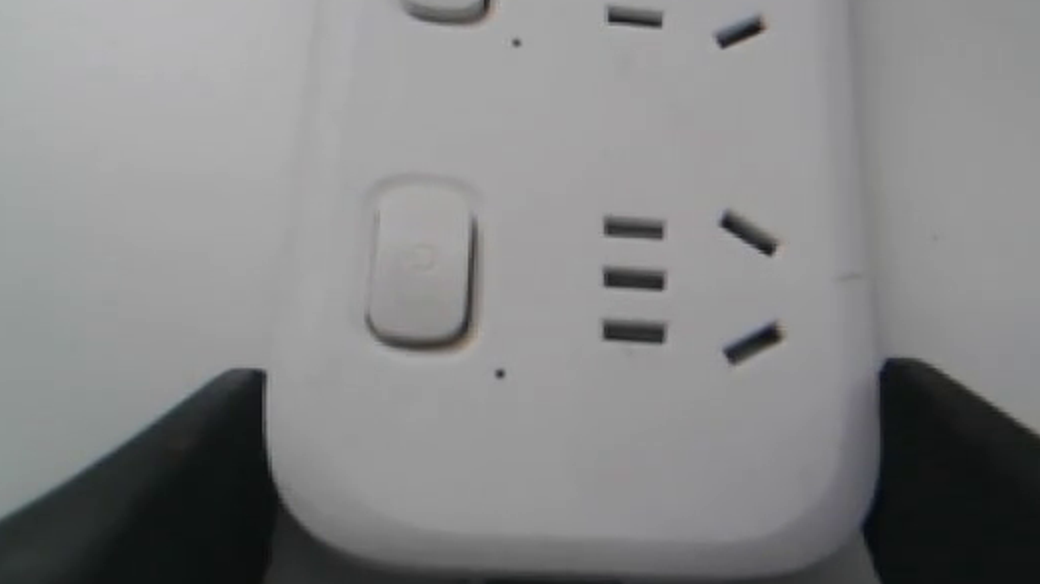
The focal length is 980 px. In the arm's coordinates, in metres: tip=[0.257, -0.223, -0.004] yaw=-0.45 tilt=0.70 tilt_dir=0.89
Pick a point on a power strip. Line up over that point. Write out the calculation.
Power strip: at (577, 339)
Spot straight below the gripper: (576, 475)
Gap right in the picture ≈ -0.002 m
Gap up in the picture ≈ 0.015 m
Picture right, in the arm's axes = (cos(yaw), sin(yaw)) = (cos(-0.45), sin(-0.45)) = (0.900, -0.435)
Picture up, in the arm's axes = (-sin(yaw), cos(yaw)) = (0.435, 0.900)
Move = gap right * picture right + gap up * picture up = -0.002 * (0.900, -0.435) + 0.015 * (0.435, 0.900) = (0.005, 0.014) m
Target = tip + move = (0.257, -0.223) + (0.005, 0.014) = (0.262, -0.209) m
Length of the move = sqrt(0.005^2 + 0.014^2) = 0.015 m
Lined up before moving (within 0.02 m)? 0.015 < 0.02, so yes
